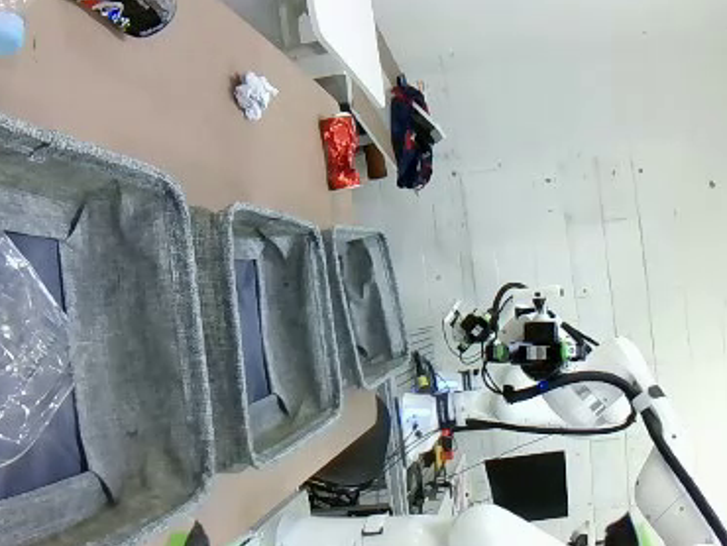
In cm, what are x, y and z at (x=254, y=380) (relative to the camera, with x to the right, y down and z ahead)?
(-11.7, 11.4, 75.5)

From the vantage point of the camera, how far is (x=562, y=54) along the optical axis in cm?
381.9

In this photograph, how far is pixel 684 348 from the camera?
354.9 centimetres

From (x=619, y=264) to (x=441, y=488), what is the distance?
73.52 inches

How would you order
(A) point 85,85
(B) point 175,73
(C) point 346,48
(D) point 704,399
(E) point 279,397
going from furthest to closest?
(D) point 704,399 → (C) point 346,48 → (E) point 279,397 → (B) point 175,73 → (A) point 85,85

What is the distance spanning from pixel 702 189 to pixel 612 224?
553 mm

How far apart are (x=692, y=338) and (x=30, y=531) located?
12.244ft

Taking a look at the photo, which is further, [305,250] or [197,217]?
[305,250]

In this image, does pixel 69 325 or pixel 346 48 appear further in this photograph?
pixel 346 48

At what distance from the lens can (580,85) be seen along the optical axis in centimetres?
378.8

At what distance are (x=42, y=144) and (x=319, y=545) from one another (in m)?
0.87

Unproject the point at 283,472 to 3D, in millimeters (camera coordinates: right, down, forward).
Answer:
(-94, 233, 811)

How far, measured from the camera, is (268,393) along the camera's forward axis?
2.559 feet

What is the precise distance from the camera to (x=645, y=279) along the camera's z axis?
143.02 inches

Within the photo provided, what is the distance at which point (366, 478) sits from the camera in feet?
5.81

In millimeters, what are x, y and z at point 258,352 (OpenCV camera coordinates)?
(-116, 86, 776)

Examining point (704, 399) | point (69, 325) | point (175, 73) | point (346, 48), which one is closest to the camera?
point (69, 325)

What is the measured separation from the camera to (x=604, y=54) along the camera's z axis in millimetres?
3756

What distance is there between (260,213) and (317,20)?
81.3cm

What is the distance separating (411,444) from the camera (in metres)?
2.16

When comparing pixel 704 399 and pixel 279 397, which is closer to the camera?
pixel 279 397

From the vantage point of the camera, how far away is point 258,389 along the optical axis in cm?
75.8

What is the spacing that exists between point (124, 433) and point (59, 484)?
0.07m
